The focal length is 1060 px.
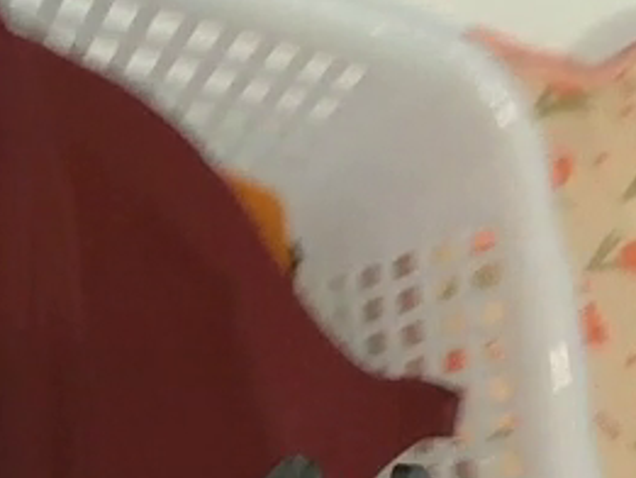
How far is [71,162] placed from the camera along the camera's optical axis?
0.200m

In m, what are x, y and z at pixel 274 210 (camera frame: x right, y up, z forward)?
(-0.011, 0.007, 0.276)

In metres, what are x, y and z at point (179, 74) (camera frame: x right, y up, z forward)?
(-0.034, 0.040, 0.270)

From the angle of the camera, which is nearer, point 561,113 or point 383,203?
point 383,203

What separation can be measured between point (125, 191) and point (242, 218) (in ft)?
0.115

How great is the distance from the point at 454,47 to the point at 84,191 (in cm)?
12.2

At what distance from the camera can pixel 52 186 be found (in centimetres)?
18.7

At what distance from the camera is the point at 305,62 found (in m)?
0.277

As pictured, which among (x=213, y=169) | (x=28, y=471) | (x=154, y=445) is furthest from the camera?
(x=213, y=169)

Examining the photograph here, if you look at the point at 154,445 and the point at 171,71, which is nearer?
the point at 154,445

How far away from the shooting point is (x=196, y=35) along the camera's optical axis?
262 mm

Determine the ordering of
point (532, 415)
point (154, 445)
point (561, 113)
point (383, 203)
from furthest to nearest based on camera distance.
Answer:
point (561, 113) > point (383, 203) > point (532, 415) > point (154, 445)

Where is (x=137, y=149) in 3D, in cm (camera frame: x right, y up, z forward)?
(-3.6, 1.7, 21.8)

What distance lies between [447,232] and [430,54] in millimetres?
47

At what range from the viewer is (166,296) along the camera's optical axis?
0.700ft

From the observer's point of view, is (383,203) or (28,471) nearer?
(28,471)

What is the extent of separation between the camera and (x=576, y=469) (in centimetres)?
26.3

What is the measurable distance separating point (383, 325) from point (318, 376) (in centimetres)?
6.0

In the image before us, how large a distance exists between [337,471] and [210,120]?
0.327 ft

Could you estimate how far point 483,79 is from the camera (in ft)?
0.936

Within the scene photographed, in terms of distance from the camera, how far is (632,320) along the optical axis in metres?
0.411

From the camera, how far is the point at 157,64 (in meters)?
0.265

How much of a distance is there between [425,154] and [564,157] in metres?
0.137
